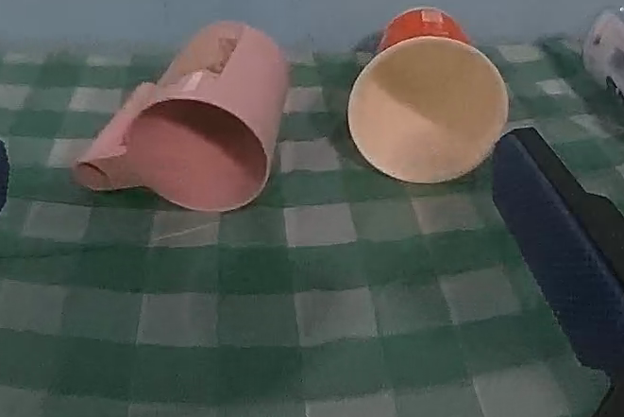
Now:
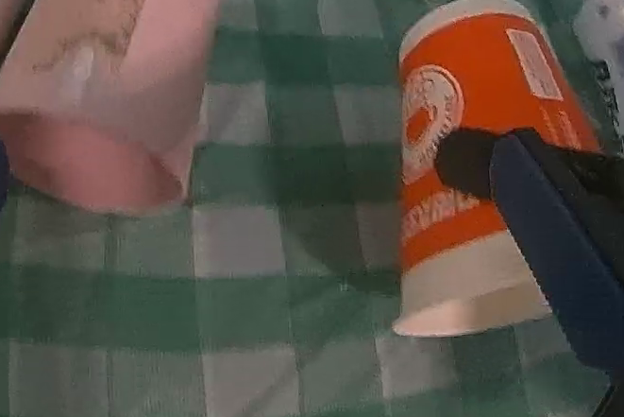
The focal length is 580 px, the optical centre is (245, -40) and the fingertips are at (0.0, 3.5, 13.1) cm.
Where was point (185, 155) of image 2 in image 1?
[266, 160]
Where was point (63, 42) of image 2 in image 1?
[184, 72]
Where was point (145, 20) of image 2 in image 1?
[234, 60]
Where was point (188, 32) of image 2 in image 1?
[265, 71]
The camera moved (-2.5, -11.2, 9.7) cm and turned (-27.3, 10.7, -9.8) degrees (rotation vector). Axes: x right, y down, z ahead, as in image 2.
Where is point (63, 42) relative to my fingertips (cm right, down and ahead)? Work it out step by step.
Same point in image 1: (184, 72)
Lens distortion: small
Without the rotation = (184, 72) rotated by (27.3, -10.7, 9.8) degrees = (71, -234)
Disparity in y = -234 − 42 = -276 px
Pixels from centre = -234 − (-40) = -194 px
Depth = (focal length × move down − pixels from centre × move ahead) / disparity = (580 × (-11.2) − (-194) × 9.7) / (-276) = (-6496 − (-1881.8)) / (-276) = -4614.2 / (-276) = 16.7 cm
Right of the camera ≈ -5.5 cm
Down from the camera ≈ 2.4 cm
Offset = (right, down, depth) − fingertips = (-5.5, 2.4, 16.7) − (0.0, 3.5, 13.1) = (-5.5, -1.1, 3.6) cm
Between the fingers? no
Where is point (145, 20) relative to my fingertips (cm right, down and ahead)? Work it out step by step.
Same point in image 1: (234, 60)
Lens distortion: small
Without the rotation = (234, 60) rotated by (27.3, -10.7, 9.8) degrees = (127, -237)
Disparity in y = -237 − 20 = -257 px
Pixels from centre = -237 − (-40) = -197 px
Depth = (focal length × move down − pixels from centre × move ahead) / disparity = (580 × (-11.2) − (-197) × 9.7) / (-257) = (-6496 − (-1910.9)) / (-257) = -4585.1 / (-257) = 17.8 cm
Right of the camera = (x − centre x) × depth / focal length = (145 − 245) × 17.8 / 580 = -3.1 cm
Down from the camera = (y − centre y) × depth / focal length = (20 − (-40)) × 17.8 / 580 = 1.8 cm
Offset = (right, down, depth) − fingertips = (-3.1, 1.8, 17.8) − (0.0, 3.5, 13.1) = (-3.1, -1.7, 4.7) cm
Between the fingers? no
